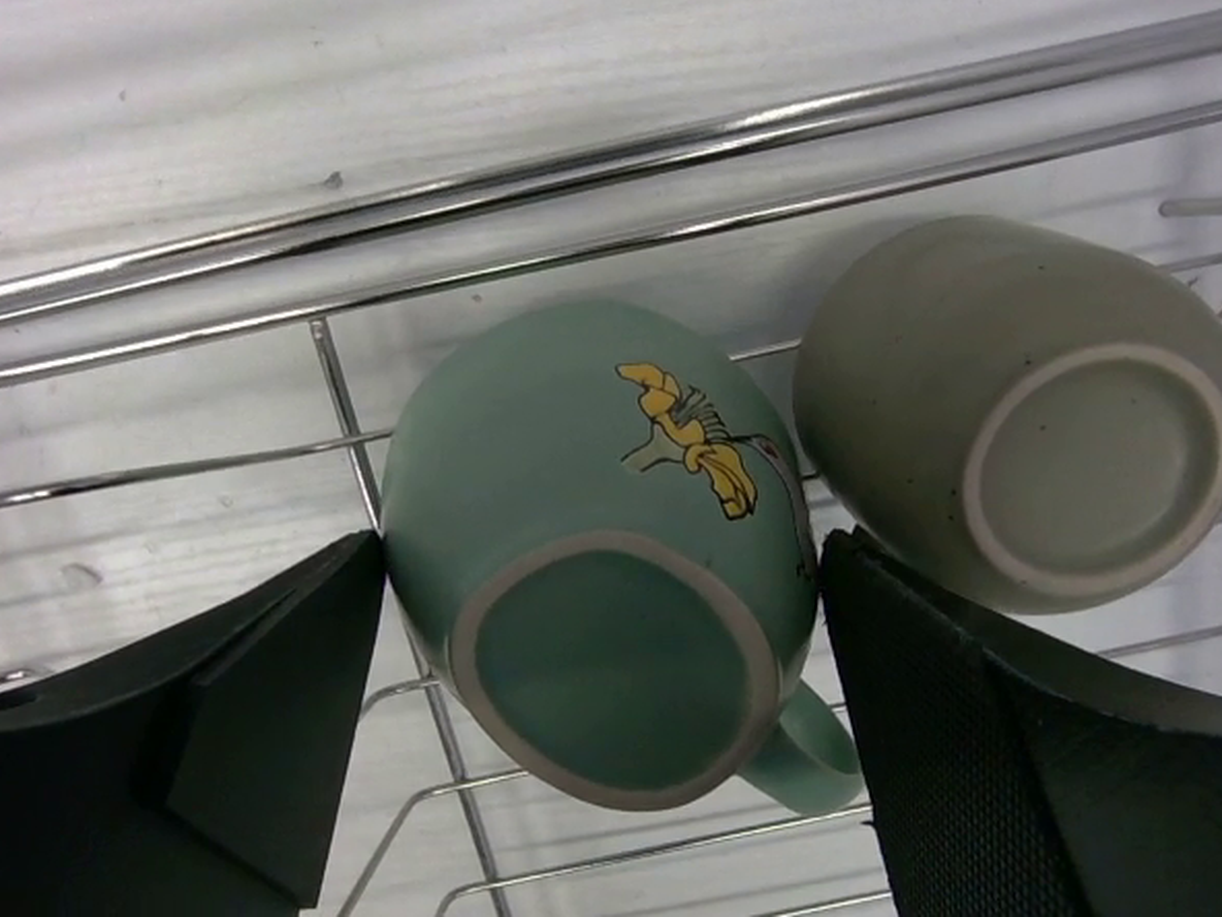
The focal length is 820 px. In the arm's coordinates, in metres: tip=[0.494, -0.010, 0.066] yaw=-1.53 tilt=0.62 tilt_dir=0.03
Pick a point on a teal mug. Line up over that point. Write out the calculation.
Teal mug: at (595, 515)
Where the gripper would land: (597, 531)
Offset right in the image ≈ 0.001 m
Offset up in the image ≈ 0.016 m
Image right, in the arm's axes = (cos(yaw), sin(yaw)) = (cos(-1.53), sin(-1.53)) = (0.041, -0.999)
Image up, in the arm's axes = (-sin(yaw), cos(yaw)) = (0.999, 0.041)
Move = offset right * image right + offset up * image up = 0.001 * (0.041, -0.999) + 0.016 * (0.999, 0.041) = (0.016, 0.000) m
Target = tip + move = (0.494, -0.010) + (0.016, 0.000) = (0.510, -0.010) m
Length of the move = sqrt(0.016^2 + 0.000^2) = 0.016 m
Lined up before the move (within 0.02 m)? 0.016 < 0.02, so yes
